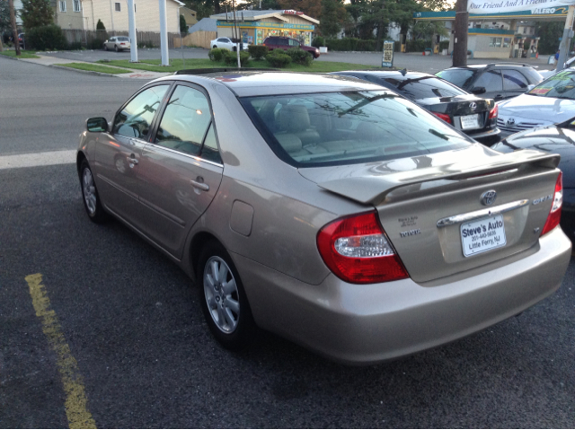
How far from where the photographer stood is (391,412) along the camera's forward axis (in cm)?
278

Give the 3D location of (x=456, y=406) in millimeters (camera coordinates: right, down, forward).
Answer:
(870, 983, 2830)

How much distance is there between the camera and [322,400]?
2869mm

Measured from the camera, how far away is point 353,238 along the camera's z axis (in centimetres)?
243

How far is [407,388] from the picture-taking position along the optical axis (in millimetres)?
2979

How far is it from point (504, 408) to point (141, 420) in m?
1.82

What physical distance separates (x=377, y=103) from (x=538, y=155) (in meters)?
1.18

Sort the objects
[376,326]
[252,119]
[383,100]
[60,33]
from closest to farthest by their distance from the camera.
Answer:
1. [376,326]
2. [252,119]
3. [383,100]
4. [60,33]

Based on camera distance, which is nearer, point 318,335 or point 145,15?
point 318,335

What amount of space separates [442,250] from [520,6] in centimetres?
1535

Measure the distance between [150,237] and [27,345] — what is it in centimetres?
114

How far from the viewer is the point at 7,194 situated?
21.4 feet

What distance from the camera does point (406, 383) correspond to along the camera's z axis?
3018mm

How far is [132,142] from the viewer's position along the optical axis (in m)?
4.36

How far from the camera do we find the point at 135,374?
307 centimetres

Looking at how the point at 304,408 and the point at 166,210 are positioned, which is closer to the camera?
the point at 304,408

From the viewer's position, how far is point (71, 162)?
325 inches

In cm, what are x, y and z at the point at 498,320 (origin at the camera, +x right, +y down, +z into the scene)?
(108, 54, 281)

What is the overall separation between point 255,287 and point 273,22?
5548 centimetres

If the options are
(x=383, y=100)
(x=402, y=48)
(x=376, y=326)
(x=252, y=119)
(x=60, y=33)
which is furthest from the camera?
(x=402, y=48)

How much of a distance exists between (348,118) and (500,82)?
953 centimetres

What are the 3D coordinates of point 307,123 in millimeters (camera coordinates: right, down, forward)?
(123, -558, 3355)

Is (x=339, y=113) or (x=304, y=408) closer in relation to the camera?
(x=304, y=408)
